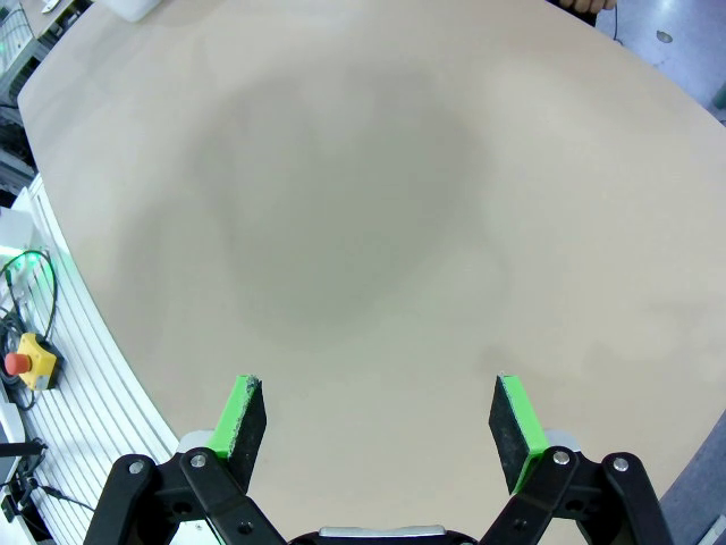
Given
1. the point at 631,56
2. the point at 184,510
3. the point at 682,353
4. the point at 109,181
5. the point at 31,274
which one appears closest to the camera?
the point at 184,510

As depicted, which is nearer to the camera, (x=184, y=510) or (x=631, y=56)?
(x=184, y=510)

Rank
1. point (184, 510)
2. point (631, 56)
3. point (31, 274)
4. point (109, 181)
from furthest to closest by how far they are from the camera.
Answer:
point (31, 274), point (109, 181), point (631, 56), point (184, 510)

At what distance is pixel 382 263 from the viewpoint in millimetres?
335

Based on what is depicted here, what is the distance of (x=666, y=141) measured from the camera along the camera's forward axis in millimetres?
298

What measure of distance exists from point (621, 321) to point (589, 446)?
0.101 m

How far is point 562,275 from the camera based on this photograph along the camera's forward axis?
0.988ft

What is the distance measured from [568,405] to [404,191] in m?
0.221

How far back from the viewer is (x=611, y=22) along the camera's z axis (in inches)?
50.08

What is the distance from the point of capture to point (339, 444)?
0.313 m

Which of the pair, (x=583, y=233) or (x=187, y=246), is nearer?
(x=583, y=233)

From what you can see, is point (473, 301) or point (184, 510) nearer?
point (184, 510)

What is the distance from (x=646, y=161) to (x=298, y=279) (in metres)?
0.331

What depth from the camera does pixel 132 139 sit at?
442 millimetres

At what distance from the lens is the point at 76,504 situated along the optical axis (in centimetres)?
52.2

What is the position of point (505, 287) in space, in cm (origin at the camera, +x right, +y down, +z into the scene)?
(10.8, 0.4, 31.0)

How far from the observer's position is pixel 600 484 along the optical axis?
3.22 inches

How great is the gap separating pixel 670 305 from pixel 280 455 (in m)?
0.351

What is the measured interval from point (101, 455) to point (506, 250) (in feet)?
2.163

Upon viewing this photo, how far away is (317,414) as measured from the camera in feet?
1.057

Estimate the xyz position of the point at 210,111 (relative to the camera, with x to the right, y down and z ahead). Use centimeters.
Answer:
(-17.7, -19.4, 41.6)

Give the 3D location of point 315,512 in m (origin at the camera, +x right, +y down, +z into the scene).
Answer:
(-0.042, 0.191, 0.305)

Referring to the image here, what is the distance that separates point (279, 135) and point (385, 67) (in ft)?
0.416
